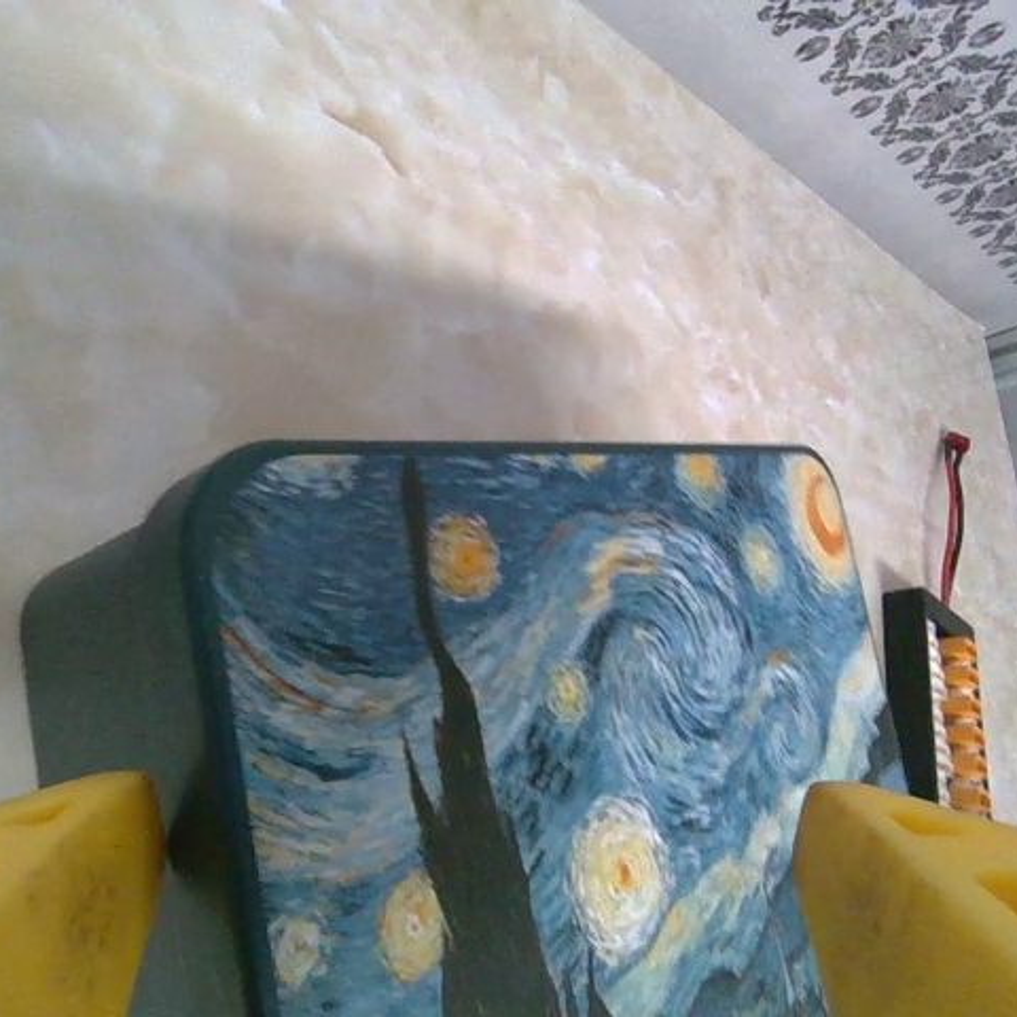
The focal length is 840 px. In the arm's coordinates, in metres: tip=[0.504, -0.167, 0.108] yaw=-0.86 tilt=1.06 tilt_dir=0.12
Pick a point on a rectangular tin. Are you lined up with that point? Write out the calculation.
Rectangular tin: pixel (530, 700)
Spot straight below the gripper: (414, 819)
Offset right in the image ≈ 0.019 m
Offset up in the image ≈ 0.016 m
Image right, in the arm's axes = (cos(yaw), sin(yaw)) = (cos(-0.86), sin(-0.86)) = (0.652, -0.758)
Image up, in the arm's axes = (-sin(yaw), cos(yaw)) = (0.758, 0.652)
Move = offset right × image right + offset up × image up = 0.019 × (0.652, -0.758) + 0.016 × (0.758, 0.652) = (0.025, -0.004) m
Goal = tip + move = (0.504, -0.167) + (0.025, -0.004) = (0.529, -0.171) m
Distance to move = √(0.025² + (-0.004)²) = 0.025 m
Lined up (within 0.02 m)? 0.025 ≥ 0.02, so no
